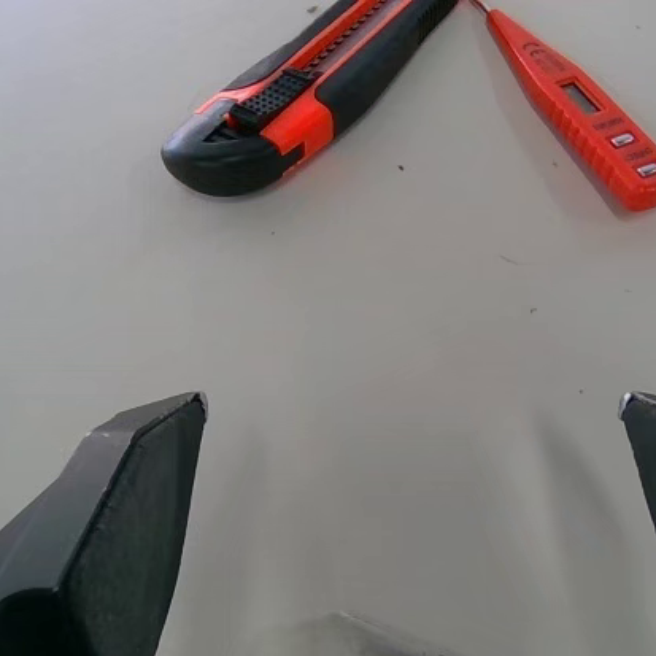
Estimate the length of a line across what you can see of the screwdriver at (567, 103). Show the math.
True span ≈ 1.8 cm
Endpoints: (550, 120), (591, 81)
Apparent span = √((591 - 550)² + (120 - 81)²) = 57 px
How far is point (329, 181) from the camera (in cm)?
18.0
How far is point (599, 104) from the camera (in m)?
0.18
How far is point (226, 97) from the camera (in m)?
0.18
